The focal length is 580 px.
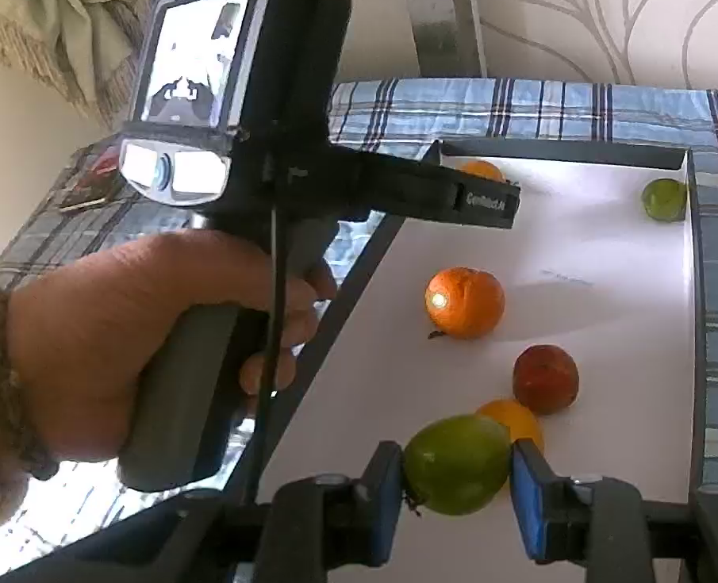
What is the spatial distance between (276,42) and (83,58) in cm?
59.0

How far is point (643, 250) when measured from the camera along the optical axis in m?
0.315

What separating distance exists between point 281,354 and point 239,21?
0.116 metres

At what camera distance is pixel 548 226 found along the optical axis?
35.1 cm

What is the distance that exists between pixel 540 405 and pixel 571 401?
0.015 metres

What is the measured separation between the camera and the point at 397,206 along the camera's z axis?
19.5cm

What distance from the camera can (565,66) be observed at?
1.950 feet

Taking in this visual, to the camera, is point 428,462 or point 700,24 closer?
point 428,462

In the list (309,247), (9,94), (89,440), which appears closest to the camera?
(89,440)

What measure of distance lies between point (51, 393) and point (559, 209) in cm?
30.9

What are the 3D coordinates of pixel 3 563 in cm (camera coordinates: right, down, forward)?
(-21.3, 15.1, 27.0)

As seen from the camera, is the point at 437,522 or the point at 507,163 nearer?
the point at 437,522

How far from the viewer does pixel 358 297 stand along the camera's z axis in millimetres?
309

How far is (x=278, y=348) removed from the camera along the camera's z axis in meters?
0.207

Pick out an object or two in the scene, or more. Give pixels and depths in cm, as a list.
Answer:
- tray [610,236]: 33.2 cm
- red fruit [544,377]: 23.7 cm
- green fruit [455,464]: 12.7 cm

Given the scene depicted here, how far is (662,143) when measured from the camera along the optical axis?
0.396m

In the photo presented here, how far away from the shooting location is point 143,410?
0.621 ft

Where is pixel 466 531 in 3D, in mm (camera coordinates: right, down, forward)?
(41, 97, 222)
